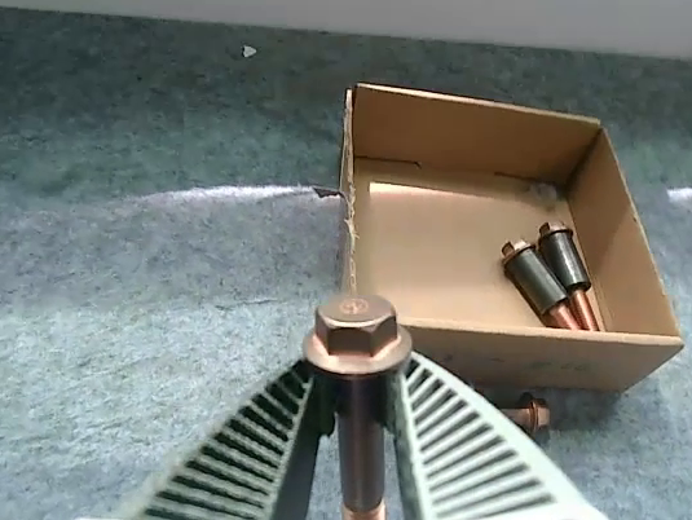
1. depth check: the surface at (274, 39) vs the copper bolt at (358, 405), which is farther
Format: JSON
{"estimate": "surface at (274, 39)"}
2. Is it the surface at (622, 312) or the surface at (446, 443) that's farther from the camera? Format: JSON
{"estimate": "surface at (622, 312)"}
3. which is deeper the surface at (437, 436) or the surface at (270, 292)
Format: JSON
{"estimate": "surface at (270, 292)"}
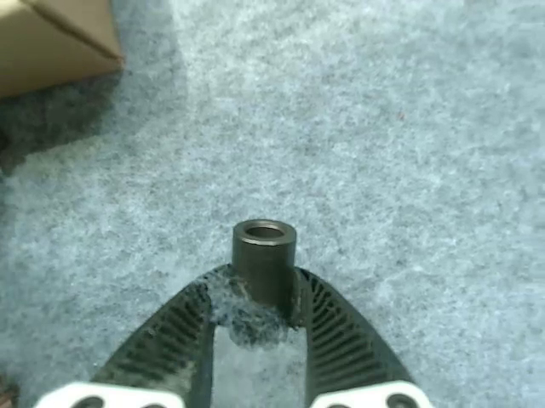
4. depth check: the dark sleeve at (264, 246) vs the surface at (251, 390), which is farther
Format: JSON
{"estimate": "surface at (251, 390)"}
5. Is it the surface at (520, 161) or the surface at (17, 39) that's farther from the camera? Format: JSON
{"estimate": "surface at (520, 161)"}
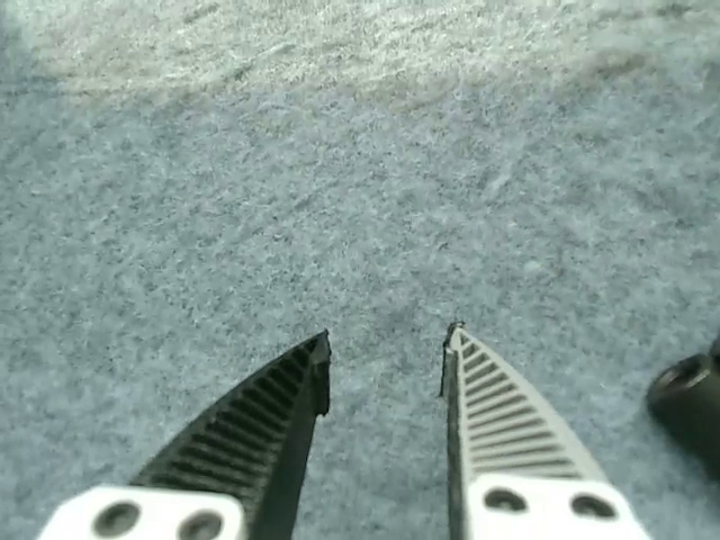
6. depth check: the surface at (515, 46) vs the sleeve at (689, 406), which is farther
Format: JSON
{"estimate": "surface at (515, 46)"}
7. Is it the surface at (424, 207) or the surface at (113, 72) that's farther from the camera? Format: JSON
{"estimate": "surface at (113, 72)"}
